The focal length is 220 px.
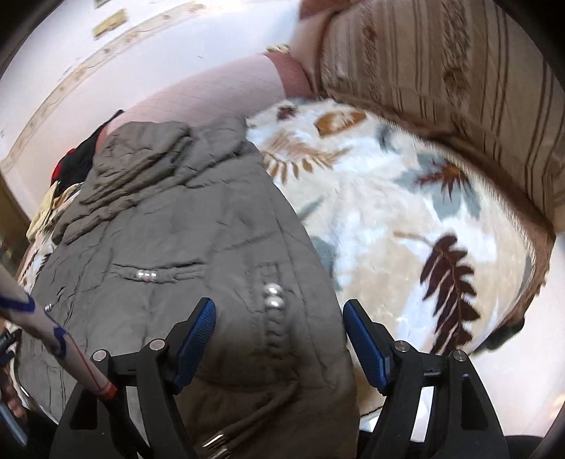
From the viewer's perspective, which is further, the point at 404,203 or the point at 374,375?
the point at 404,203

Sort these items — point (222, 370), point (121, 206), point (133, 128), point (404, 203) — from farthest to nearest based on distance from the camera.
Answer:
1. point (133, 128)
2. point (121, 206)
3. point (404, 203)
4. point (222, 370)

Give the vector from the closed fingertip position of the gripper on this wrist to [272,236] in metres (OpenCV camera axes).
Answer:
(-0.006, -0.042, 0.027)

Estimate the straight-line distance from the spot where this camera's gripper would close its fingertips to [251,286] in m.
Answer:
0.021

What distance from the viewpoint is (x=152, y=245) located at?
195 millimetres

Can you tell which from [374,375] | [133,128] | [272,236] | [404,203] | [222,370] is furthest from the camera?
[133,128]

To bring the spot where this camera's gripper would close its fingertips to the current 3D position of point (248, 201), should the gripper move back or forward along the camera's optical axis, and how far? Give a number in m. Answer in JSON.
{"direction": "forward", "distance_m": 0.056}

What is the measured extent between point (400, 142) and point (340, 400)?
0.359 meters

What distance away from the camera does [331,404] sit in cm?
7.8

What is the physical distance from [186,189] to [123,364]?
0.246 meters

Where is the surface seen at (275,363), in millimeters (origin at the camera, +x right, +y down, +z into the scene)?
(-2, 61, 99)

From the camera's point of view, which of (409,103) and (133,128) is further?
(133,128)

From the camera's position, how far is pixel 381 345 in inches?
2.85

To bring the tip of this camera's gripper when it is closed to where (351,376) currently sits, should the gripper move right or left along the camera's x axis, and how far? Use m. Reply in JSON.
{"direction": "right", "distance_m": 0.033}

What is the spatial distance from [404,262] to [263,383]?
13.2 cm

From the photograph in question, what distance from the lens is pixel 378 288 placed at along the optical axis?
0.143m

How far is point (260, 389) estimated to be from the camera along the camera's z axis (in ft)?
0.300

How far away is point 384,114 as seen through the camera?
0.365 metres

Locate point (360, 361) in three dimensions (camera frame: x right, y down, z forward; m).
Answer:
(0.037, 0.053, 0.083)

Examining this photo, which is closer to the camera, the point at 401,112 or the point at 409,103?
the point at 409,103

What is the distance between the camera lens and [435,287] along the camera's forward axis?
13.2cm

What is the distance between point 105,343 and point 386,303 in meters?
0.227

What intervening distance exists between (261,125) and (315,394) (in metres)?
0.518

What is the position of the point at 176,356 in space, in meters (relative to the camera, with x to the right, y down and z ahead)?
(-0.038, 0.042, 0.066)

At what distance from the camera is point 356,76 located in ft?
1.354

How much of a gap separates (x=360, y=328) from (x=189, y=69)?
1.032 metres

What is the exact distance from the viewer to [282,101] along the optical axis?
1.915 feet
